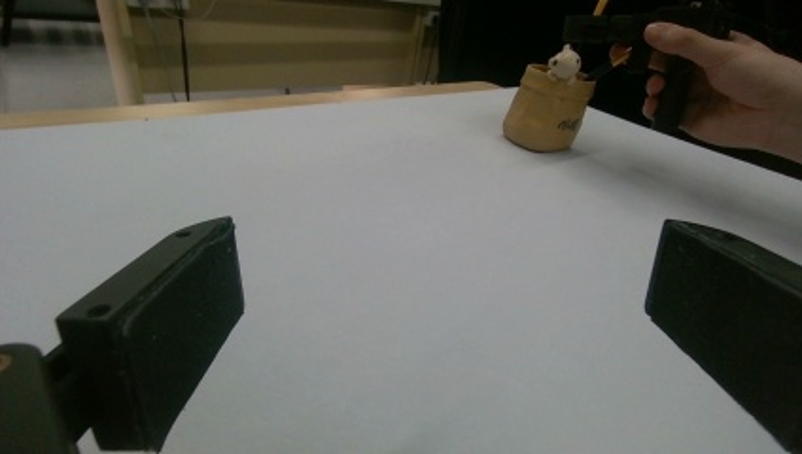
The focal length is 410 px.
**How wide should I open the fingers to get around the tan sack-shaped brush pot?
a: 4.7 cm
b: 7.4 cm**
b

